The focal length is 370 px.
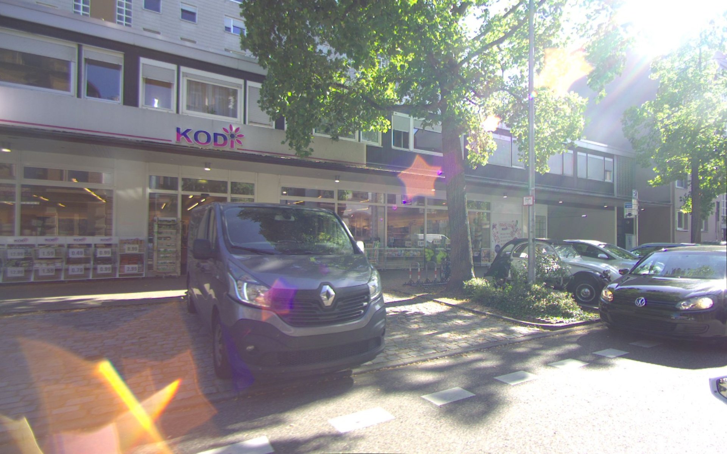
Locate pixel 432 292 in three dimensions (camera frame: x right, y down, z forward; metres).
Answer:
(1.63, 1.48, 9.11)

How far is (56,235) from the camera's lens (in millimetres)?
10125

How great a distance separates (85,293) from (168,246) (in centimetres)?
317

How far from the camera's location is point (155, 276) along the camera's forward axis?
1104 centimetres

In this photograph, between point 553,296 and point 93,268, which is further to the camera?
point 93,268

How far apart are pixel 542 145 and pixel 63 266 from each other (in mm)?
13749

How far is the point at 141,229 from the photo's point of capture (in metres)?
11.3

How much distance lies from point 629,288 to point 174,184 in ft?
39.1

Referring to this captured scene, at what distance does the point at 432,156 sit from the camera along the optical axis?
56.3 ft

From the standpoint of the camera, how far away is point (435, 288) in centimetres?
1008

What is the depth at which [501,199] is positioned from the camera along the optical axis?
19523 millimetres

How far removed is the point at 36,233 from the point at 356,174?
31.5 ft

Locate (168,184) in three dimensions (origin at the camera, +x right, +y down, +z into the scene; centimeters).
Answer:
(-623, -137, 1175)

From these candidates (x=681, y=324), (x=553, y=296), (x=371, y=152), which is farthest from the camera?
(x=371, y=152)

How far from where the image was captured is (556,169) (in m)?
22.1

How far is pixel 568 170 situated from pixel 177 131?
21.6 m

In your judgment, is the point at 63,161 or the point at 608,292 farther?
the point at 63,161

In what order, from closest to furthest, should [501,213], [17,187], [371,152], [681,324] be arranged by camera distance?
[681,324] → [17,187] → [371,152] → [501,213]

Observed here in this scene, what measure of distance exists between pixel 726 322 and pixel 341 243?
18.7 feet

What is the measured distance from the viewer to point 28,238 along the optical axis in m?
9.83

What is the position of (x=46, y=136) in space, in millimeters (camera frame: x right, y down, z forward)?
(-7384, -2084, 8609)

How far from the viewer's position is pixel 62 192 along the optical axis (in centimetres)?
2344

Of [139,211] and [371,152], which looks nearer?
[139,211]
